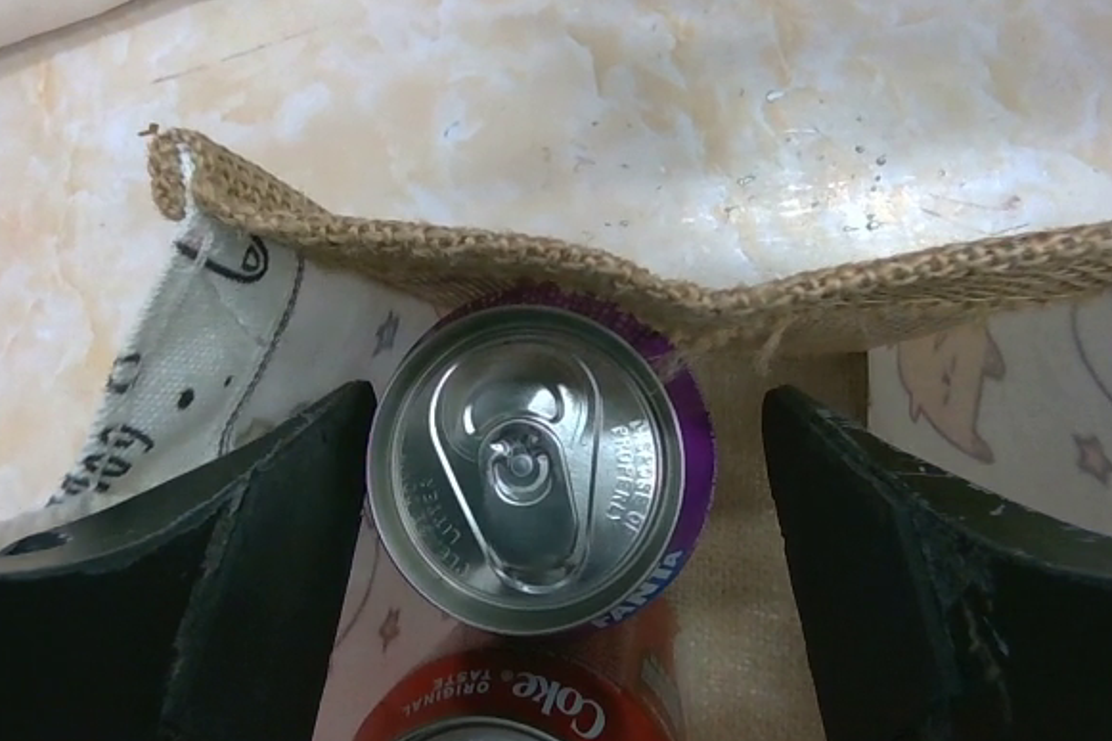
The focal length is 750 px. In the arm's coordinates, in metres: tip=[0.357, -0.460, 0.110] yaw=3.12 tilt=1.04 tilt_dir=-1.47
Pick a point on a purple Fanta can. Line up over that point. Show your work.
Purple Fanta can: pixel (529, 471)
Going straight down, the gripper lands at: (571, 407)
Error right in the image ≈ -0.001 m
Error up in the image ≈ -0.011 m
Image right, in the arm's axes = (cos(yaw), sin(yaw)) = (cos(3.12), sin(3.12)) = (-1.000, 0.022)
Image up, in the arm's axes = (-sin(yaw), cos(yaw)) = (-0.022, -1.000)
Move = error right × image right + error up × image up = -0.001 × (-1.000, 0.022) + (-0.011) × (-0.022, -1.000) = (0.001, 0.011) m
Target = tip + move = (0.357, -0.460) + (0.001, 0.011) = (0.358, -0.449) m
Distance to move = √(0.001² + 0.011²) = 0.011 m
Lined up already (within 0.02 m)? 0.011 < 0.02, so yes
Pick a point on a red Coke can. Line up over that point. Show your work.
Red Coke can: pixel (490, 722)
Going straight down, the gripper lands at: (571, 407)
Error right in the image ≈ -0.008 m
Error up in the image ≈ -0.050 m
Image right, in the arm's axes = (cos(yaw), sin(yaw)) = (cos(3.12), sin(3.12)) = (-1.000, 0.022)
Image up, in the arm's axes = (-sin(yaw), cos(yaw)) = (-0.022, -1.000)
Move = error right × image right + error up × image up = -0.008 × (-1.000, 0.022) + (-0.050) × (-0.022, -1.000) = (0.009, 0.050) m
Target = tip + move = (0.357, -0.460) + (0.009, 0.050) = (0.366, -0.410) m
Distance to move = √(0.009² + 0.050²) = 0.051 m
Lined up already (within 0.02 m)? 0.051 ≥ 0.02, so no
